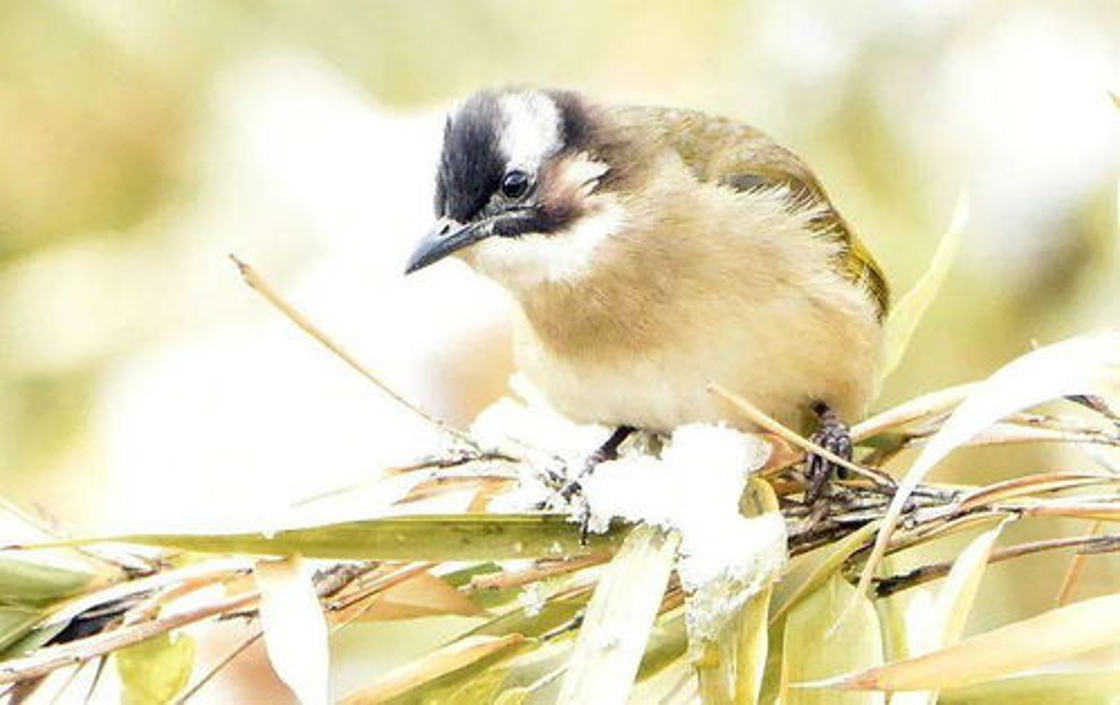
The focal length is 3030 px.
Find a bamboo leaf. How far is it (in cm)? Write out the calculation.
Pixel: (398, 537)
Endpoints: (25, 546), (618, 537)
Apparent size = sqrt((618 - 25)**2 + (546 - 537)**2) = 593 px
Physical size ~ 9.4 cm
Depth = focal length * physical size / apparent size = 3030 * 9.4 / 593 = 48.0 cm
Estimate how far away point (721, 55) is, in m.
0.883
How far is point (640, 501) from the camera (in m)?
0.503
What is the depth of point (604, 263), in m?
0.634
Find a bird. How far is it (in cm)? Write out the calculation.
Pixel: (663, 263)
Endpoints: (443, 147), (878, 376)
Apparent size = sqrt((878 - 443)**2 + (376 - 147)**2) = 492 px
Physical size ~ 10.3 cm
Depth = focal length * physical size / apparent size = 3030 * 10.3 / 492 = 63.4 cm
